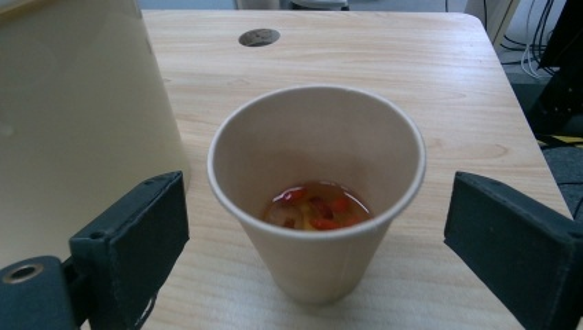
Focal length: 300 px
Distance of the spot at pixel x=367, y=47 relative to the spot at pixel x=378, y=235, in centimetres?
about 27.4 cm
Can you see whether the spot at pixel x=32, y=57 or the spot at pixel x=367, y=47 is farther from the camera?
the spot at pixel x=367, y=47
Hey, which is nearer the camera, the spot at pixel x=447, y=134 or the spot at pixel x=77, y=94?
the spot at pixel x=77, y=94
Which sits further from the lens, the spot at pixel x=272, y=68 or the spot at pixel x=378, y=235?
the spot at pixel x=272, y=68
